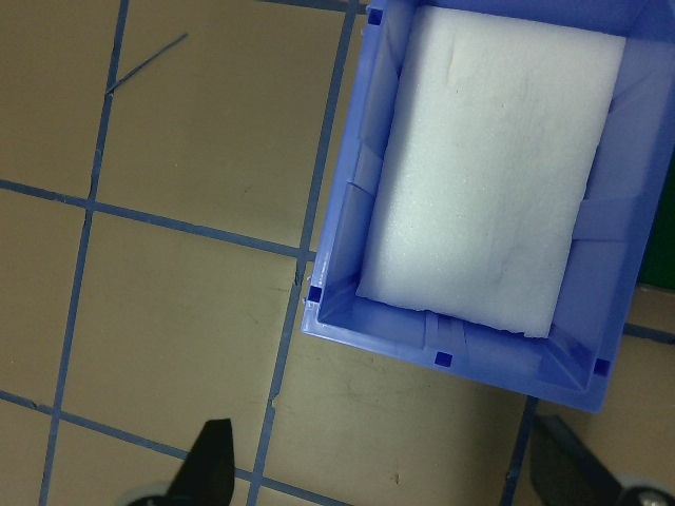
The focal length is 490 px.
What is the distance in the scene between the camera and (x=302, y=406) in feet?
1.618

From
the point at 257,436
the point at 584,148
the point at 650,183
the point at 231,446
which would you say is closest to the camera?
the point at 231,446

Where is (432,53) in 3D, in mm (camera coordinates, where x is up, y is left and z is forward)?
(174, -80, 422)

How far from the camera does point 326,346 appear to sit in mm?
485

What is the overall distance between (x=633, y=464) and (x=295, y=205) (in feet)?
1.284

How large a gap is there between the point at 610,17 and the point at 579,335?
25.2 cm

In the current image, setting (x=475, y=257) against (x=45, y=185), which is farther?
(x=45, y=185)

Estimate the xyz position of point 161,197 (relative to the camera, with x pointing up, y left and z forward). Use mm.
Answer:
(60, 186, 510)

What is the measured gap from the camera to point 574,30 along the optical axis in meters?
0.401

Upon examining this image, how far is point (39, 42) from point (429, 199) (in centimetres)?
45.4

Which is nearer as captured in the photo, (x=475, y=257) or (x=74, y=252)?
(x=475, y=257)

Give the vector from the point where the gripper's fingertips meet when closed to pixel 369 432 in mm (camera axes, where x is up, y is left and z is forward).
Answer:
(-118, -16, 321)

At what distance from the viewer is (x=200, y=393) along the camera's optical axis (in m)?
0.514

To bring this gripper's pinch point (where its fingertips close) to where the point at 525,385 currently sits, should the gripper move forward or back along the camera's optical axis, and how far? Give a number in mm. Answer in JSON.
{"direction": "forward", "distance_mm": 155}

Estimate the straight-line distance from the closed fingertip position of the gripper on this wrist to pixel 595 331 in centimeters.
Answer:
22.1

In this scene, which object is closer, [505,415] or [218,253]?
[505,415]

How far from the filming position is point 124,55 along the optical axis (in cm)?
51.0

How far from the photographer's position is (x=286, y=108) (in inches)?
18.92

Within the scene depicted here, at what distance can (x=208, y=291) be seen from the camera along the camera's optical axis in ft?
1.660

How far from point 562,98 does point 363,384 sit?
1.025 feet

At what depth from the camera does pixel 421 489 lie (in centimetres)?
47.4

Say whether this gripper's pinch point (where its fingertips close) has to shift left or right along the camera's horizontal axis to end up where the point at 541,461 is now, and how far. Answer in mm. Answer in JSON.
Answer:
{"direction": "right", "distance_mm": 44}

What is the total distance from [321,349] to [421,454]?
0.140 meters

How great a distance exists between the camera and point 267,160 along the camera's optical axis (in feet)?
1.598

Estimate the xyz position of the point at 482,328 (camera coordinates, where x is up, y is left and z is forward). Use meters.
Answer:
(-0.064, -0.123, 0.423)

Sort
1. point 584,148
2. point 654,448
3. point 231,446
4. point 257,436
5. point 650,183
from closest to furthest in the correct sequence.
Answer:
point 231,446, point 650,183, point 584,148, point 654,448, point 257,436

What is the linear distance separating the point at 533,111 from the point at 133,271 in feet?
1.381
